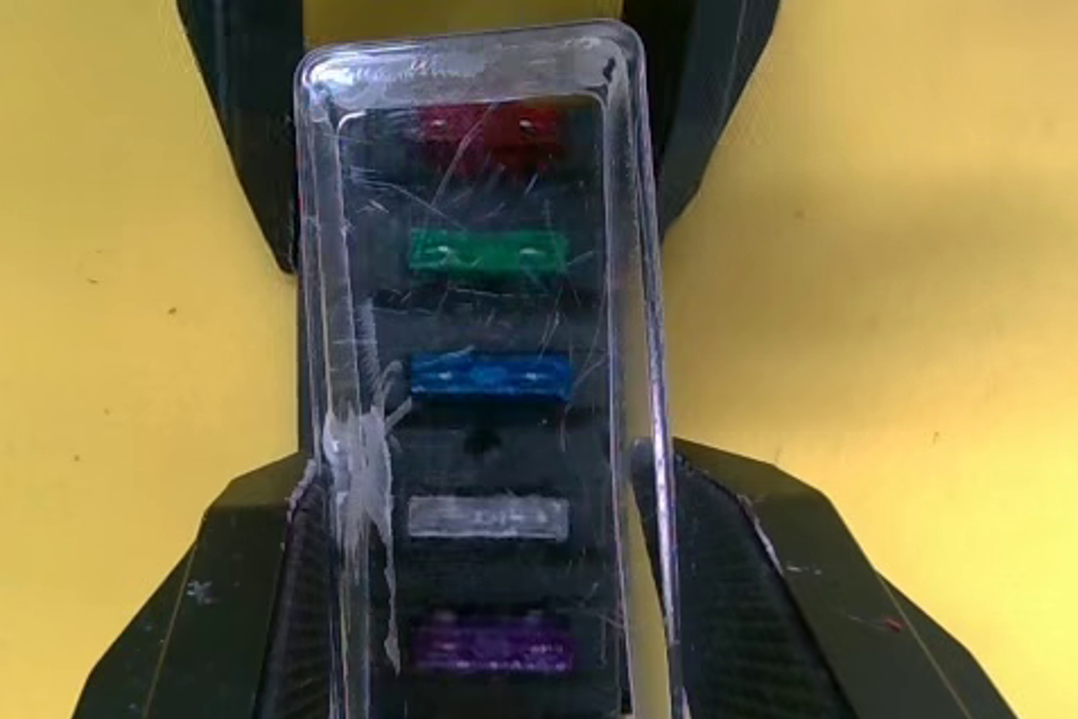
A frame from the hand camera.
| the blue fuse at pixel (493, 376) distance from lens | 96 mm |
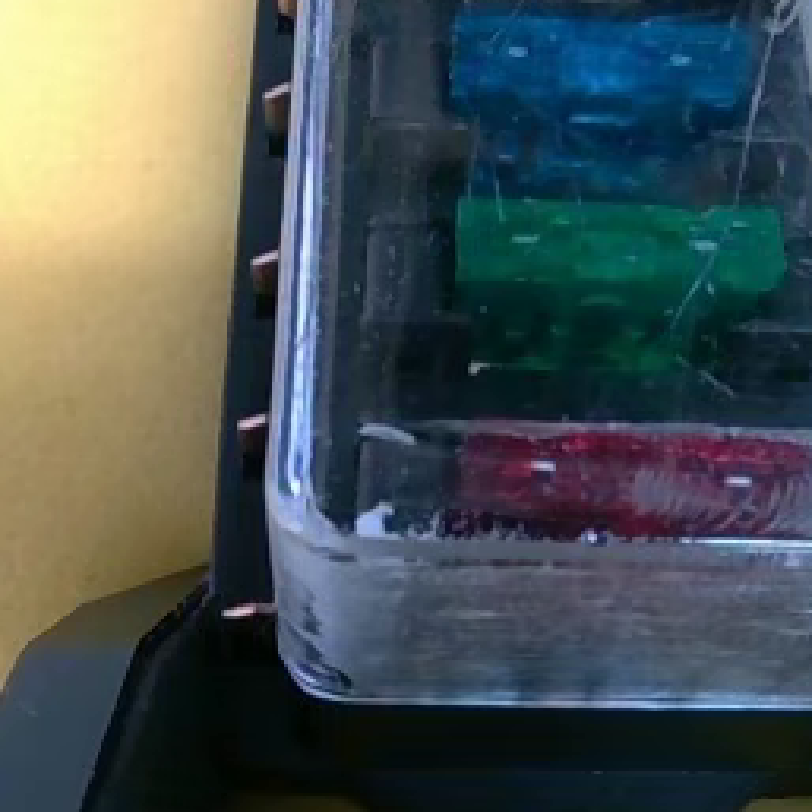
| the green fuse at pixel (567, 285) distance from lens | 78 mm |
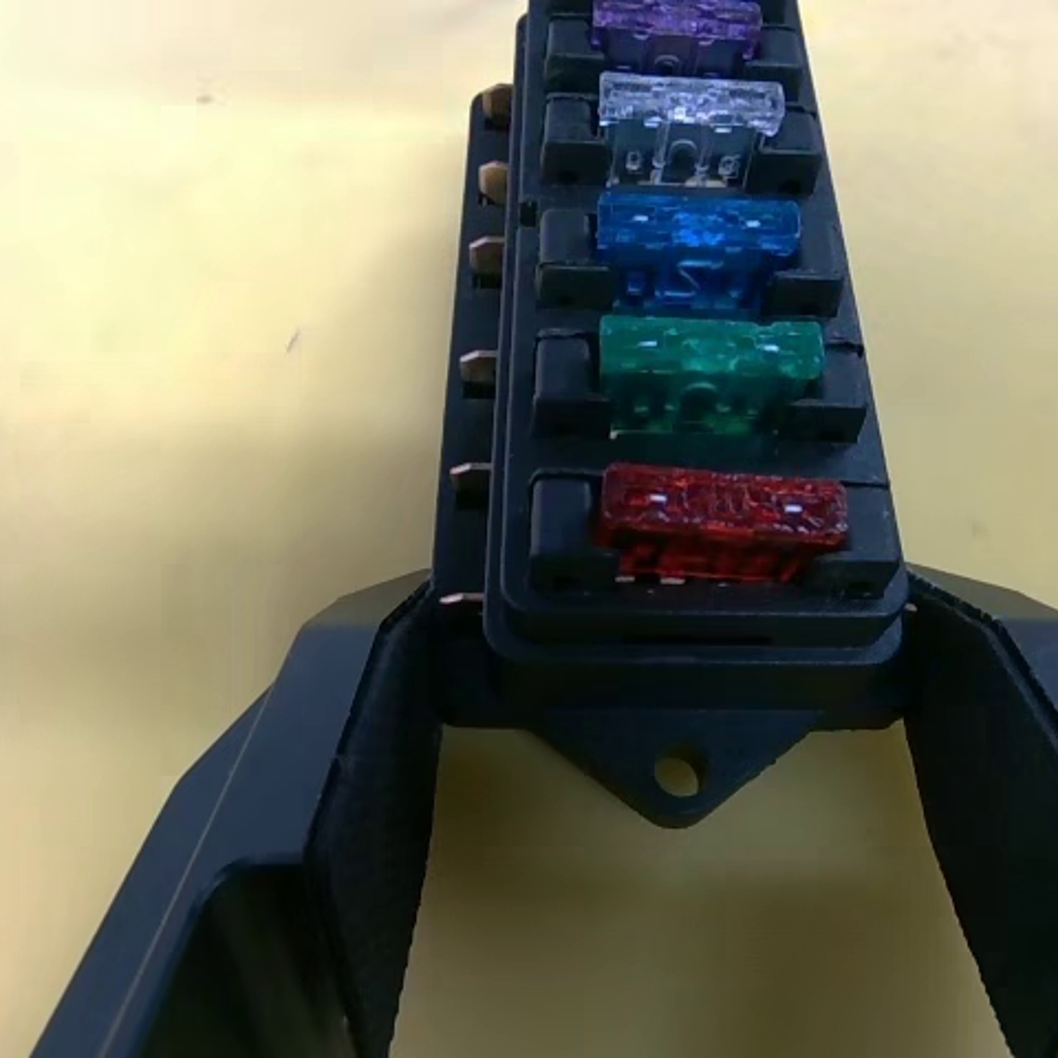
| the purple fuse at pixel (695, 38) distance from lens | 111 mm |
